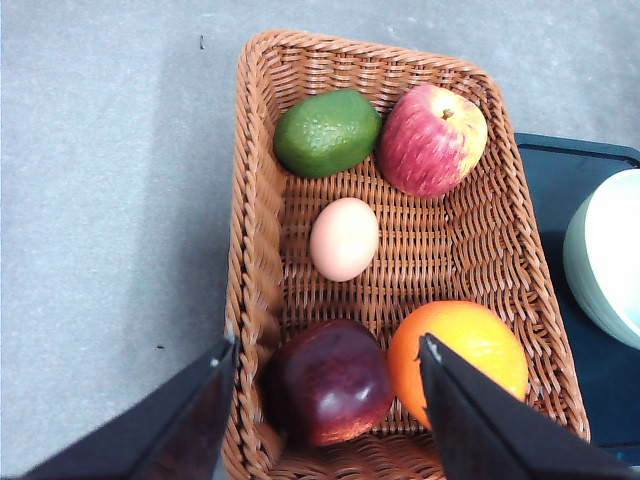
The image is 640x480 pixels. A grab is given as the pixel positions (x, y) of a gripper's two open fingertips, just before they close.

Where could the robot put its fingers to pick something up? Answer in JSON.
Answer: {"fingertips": [[290, 245], [382, 253]]}

